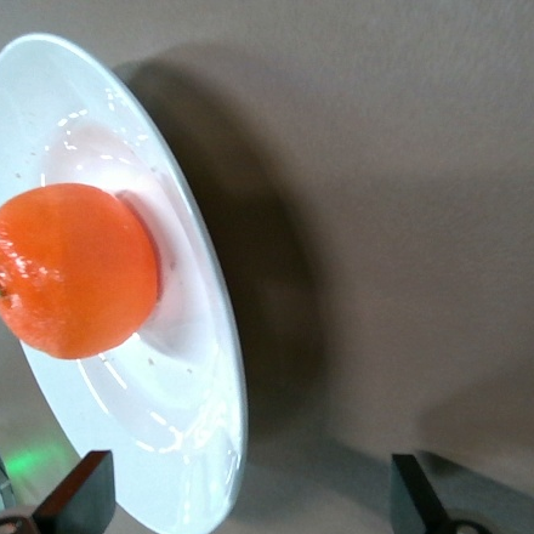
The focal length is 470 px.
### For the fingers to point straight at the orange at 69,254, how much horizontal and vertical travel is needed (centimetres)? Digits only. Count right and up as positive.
-7.3, 7.2

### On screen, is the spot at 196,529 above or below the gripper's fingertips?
below

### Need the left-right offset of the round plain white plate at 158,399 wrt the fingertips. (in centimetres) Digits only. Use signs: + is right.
-5.7

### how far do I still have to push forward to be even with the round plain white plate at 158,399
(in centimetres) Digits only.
8.5

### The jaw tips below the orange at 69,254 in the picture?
yes

